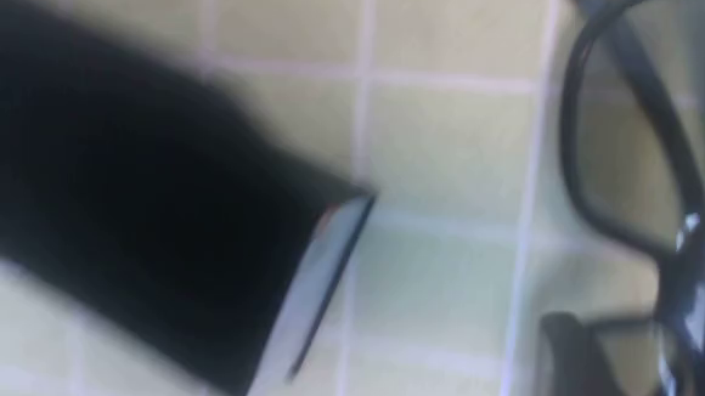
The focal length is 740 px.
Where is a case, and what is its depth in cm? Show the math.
Pixel: (145, 211)
Endpoints: (71, 297), (210, 85)
Apparent span = √((210 − 71)² + (297 − 85)²) = 254 px
Physical span ≈ 7.4 cm
Depth = focal length × physical span ÷ apparent span = 740 × 7.4 ÷ 254 = 21.6 cm
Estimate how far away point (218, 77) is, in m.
0.22
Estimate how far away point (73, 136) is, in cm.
20.4
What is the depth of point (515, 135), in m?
0.20
